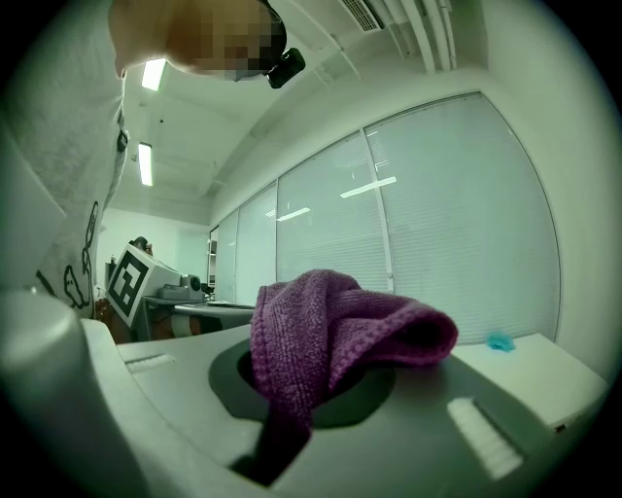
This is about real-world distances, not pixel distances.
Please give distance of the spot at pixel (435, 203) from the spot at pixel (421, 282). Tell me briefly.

The distance is about 1.6ft.

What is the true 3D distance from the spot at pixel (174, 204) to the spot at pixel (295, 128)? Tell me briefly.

That's roughly 12.2ft.

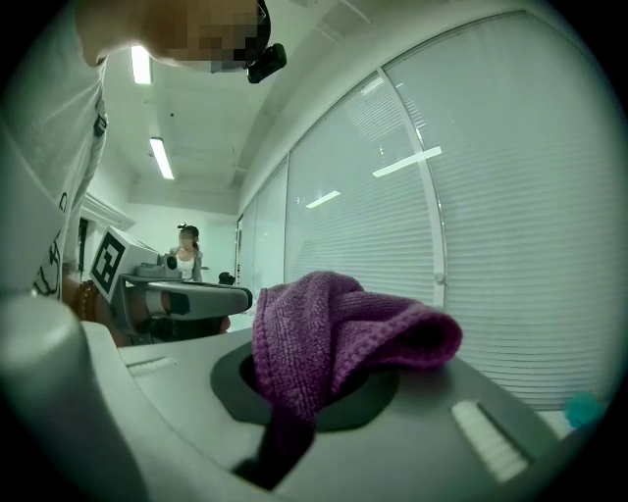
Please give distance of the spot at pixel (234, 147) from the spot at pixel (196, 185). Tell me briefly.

The distance is about 6.0ft.

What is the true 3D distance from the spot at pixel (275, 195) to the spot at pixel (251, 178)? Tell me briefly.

That's roughly 5.4ft.

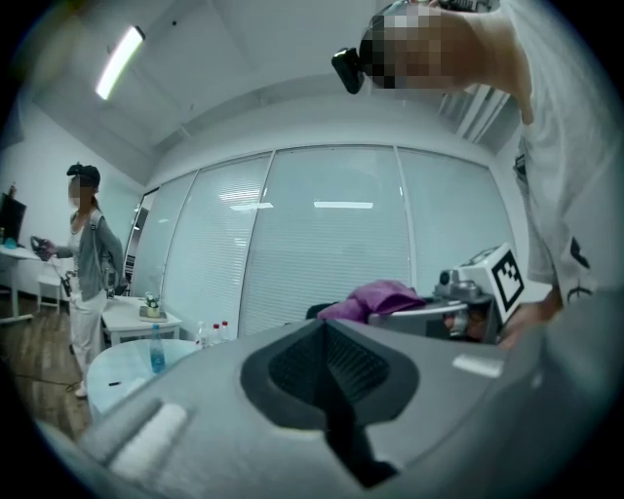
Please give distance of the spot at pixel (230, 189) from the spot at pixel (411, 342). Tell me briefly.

The distance is about 5.4ft.

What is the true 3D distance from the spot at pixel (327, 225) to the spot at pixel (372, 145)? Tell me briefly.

That's roughly 3.0ft.

